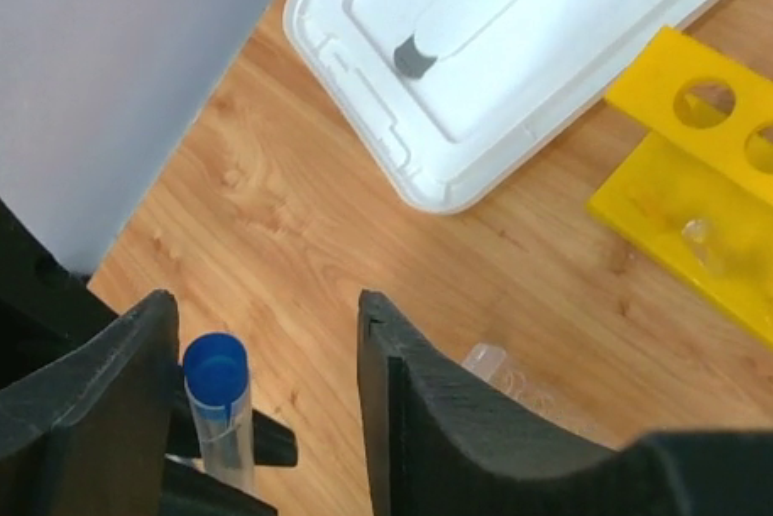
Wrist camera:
[request] Would the gripper be described as being to the right of the yellow tube rack near (743, 212)? Answer in JSON.
[reply] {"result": false}
[request] Does a forward move of 20 centimetres leave the gripper's fingertips short of the yellow tube rack near (743, 212)? Answer in JSON.
[reply] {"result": false}
